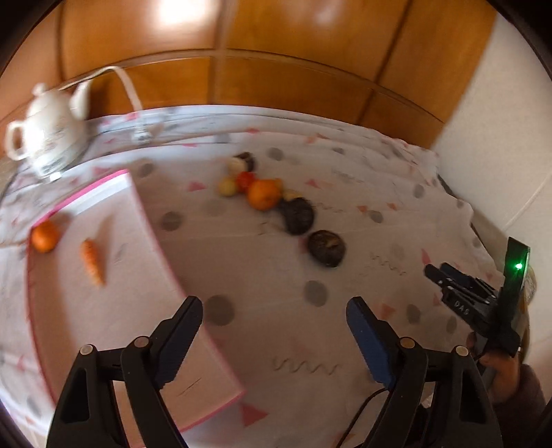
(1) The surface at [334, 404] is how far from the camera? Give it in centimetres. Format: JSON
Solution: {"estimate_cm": 15.2}
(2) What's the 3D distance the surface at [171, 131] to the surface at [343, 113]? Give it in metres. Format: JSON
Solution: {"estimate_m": 0.415}
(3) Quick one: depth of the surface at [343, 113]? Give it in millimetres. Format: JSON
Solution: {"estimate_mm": 458}
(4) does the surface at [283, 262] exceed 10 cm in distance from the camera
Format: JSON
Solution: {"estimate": true}
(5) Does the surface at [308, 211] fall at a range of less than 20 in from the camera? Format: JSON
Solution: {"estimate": true}
